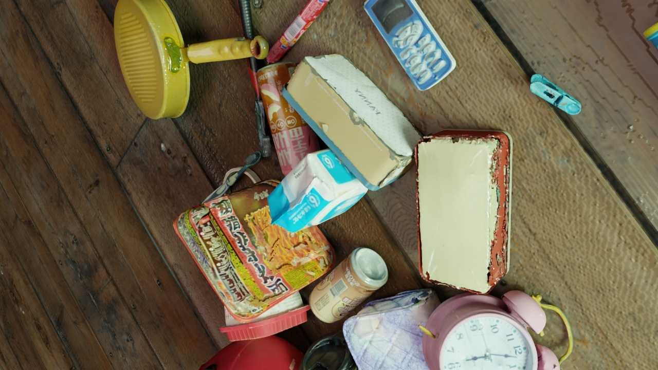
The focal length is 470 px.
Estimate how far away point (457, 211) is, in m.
0.465
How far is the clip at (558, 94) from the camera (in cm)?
44.6
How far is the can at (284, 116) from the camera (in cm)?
62.4
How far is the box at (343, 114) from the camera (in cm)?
54.7
